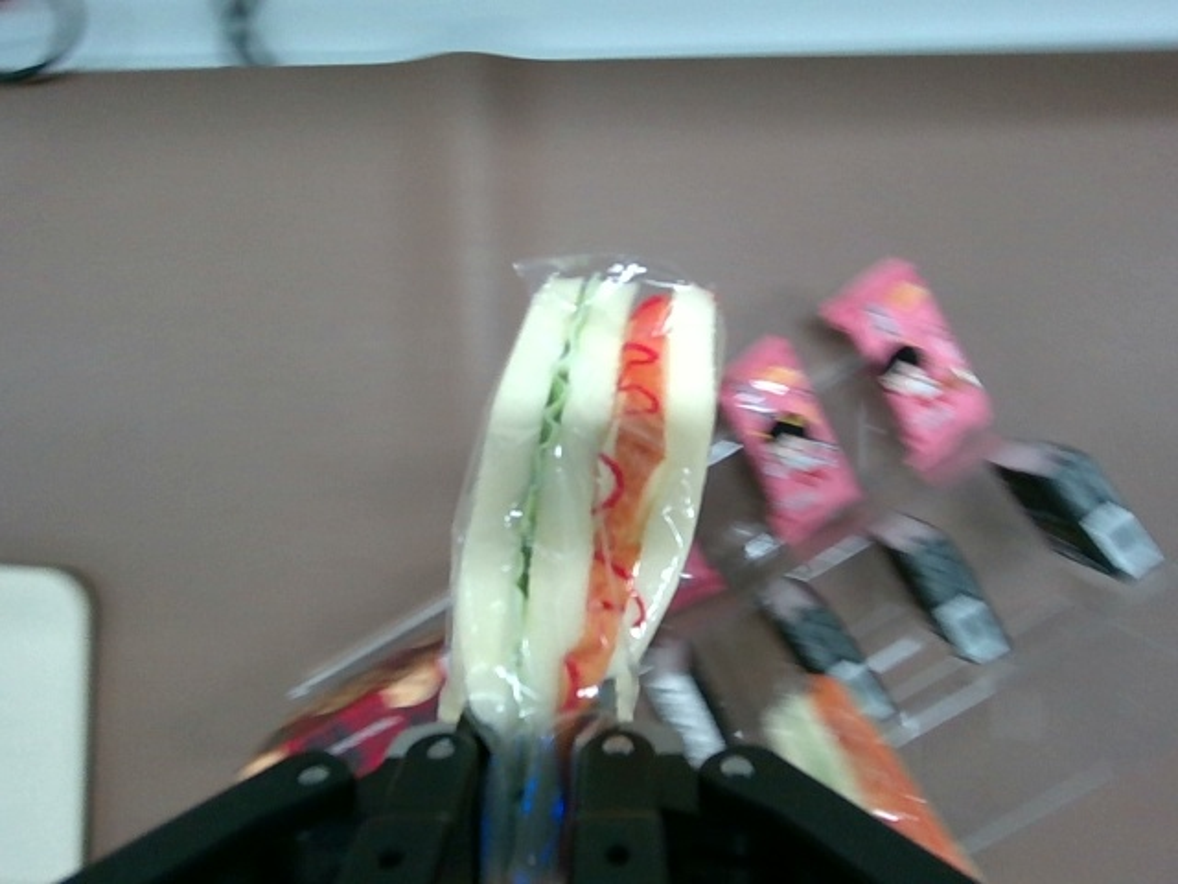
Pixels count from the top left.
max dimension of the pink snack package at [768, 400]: 12 cm
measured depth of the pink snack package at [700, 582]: 46 cm
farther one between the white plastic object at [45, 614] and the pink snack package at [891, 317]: the white plastic object
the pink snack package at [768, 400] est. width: 5 cm
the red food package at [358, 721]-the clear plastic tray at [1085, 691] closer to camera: the red food package
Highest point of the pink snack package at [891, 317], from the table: 7 cm
